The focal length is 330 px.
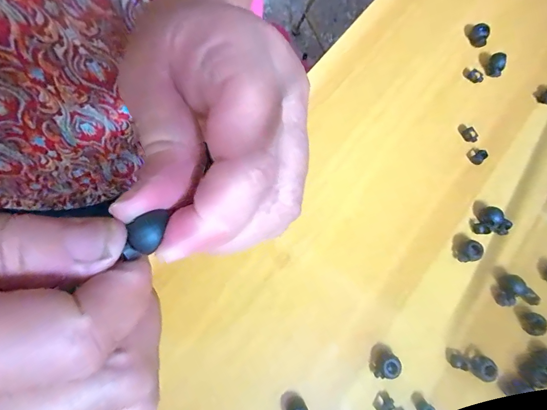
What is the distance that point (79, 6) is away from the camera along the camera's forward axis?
0.556ft

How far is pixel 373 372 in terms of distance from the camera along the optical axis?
0.758ft

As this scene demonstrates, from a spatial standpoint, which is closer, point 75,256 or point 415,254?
point 75,256

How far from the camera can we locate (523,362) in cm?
23.8

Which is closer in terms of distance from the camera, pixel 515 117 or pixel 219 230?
pixel 219 230

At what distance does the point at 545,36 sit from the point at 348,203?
0.29 metres

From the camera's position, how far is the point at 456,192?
0.918 ft

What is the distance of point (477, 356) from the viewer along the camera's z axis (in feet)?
0.77

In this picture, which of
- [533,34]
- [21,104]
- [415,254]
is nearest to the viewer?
[21,104]

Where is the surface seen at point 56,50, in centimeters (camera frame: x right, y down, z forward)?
(-12.0, -8.6, 18.8)

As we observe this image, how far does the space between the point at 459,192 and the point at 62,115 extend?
30.6 centimetres

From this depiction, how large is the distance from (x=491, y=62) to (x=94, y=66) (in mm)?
324

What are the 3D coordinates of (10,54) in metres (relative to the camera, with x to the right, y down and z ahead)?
(-0.139, -0.080, 0.180)

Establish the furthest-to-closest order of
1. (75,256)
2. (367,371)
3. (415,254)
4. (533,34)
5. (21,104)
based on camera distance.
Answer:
(533,34)
(415,254)
(367,371)
(21,104)
(75,256)

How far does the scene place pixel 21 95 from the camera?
203mm

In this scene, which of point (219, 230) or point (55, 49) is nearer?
point (219, 230)

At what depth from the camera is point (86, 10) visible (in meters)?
0.17

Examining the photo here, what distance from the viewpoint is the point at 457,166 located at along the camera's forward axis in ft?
0.94

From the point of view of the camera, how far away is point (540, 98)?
0.30m

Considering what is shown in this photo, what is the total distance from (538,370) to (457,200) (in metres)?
0.13

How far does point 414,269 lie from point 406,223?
40 millimetres

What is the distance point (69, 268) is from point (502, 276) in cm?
28.7

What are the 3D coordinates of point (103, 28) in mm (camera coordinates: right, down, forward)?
(-91, -95, 181)
